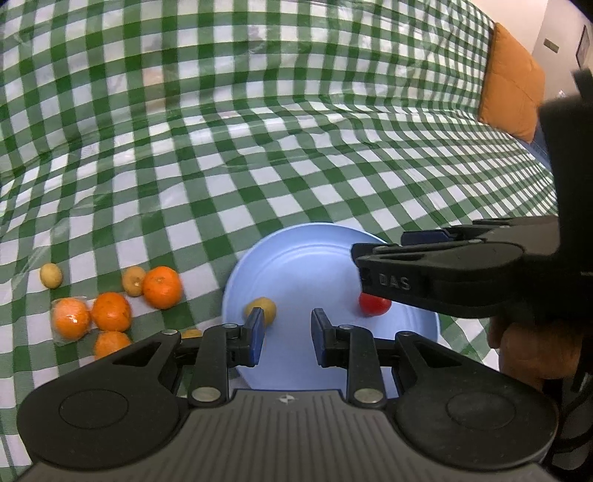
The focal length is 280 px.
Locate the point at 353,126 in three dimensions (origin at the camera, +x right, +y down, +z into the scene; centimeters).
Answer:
(11.6, -21.8, 45.4)

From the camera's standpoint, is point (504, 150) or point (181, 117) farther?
point (504, 150)

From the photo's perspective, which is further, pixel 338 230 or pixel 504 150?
pixel 504 150

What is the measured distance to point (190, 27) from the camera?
1.019ft

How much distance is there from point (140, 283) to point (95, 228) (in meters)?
0.108

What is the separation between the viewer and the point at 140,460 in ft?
0.113

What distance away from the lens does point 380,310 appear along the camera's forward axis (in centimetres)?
23.8

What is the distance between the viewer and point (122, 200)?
28.8 centimetres

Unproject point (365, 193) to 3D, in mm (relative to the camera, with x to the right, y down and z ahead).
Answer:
(104, -74, 363)

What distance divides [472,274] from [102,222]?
336 millimetres

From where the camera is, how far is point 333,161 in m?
0.391

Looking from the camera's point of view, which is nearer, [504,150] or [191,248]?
[191,248]

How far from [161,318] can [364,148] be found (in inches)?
15.51

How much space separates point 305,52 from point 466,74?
616 mm

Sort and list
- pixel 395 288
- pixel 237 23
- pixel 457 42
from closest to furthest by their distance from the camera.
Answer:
pixel 395 288 < pixel 237 23 < pixel 457 42

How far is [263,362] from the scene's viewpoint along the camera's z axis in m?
0.207

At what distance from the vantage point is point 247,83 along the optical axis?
1.417ft

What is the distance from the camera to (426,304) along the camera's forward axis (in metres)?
0.103

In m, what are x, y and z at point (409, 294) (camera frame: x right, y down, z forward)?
(0.053, 0.021, 0.113)

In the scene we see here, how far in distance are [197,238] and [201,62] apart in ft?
1.024

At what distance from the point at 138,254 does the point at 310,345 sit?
0.193m

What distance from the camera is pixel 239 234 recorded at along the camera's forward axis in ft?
0.945

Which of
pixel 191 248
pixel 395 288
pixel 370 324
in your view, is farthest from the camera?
pixel 191 248
